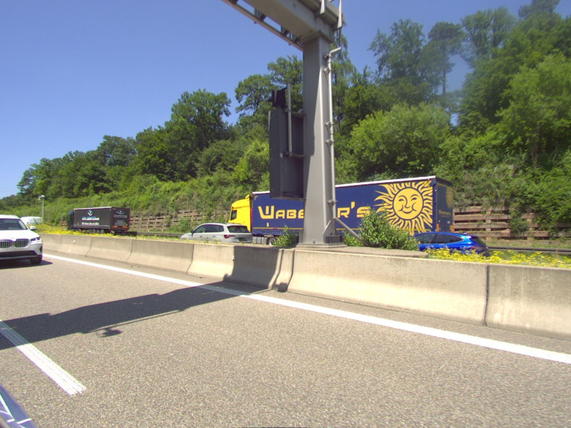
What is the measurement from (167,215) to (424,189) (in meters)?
43.4

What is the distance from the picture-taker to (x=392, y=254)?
6.31 metres

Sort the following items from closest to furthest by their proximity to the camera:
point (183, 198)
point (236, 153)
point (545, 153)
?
point (545, 153) → point (183, 198) → point (236, 153)

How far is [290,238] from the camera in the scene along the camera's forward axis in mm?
9633

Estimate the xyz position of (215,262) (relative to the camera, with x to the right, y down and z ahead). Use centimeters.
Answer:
(-176, 118, 886)

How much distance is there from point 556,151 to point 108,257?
2784cm

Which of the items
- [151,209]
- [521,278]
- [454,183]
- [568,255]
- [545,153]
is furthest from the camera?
[151,209]

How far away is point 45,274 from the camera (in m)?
9.71

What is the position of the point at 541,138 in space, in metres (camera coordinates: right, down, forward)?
(17.59, -5.05, 24.86)

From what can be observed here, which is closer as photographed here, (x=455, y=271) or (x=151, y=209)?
(x=455, y=271)

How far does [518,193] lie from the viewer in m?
24.8

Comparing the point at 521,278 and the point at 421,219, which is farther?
the point at 421,219

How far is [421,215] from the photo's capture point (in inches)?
715

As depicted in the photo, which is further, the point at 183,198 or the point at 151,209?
the point at 151,209

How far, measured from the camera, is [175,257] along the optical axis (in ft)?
33.0

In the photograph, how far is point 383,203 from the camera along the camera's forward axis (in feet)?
25.9

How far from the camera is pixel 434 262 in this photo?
5.48 m

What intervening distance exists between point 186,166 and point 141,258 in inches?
2723

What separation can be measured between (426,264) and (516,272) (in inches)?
46.3

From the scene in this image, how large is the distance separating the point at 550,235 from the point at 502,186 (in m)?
4.39

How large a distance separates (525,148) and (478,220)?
37.4ft

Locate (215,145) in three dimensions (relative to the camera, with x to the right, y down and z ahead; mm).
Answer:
(-14819, -14007, 74329)

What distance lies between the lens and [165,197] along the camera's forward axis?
180 feet
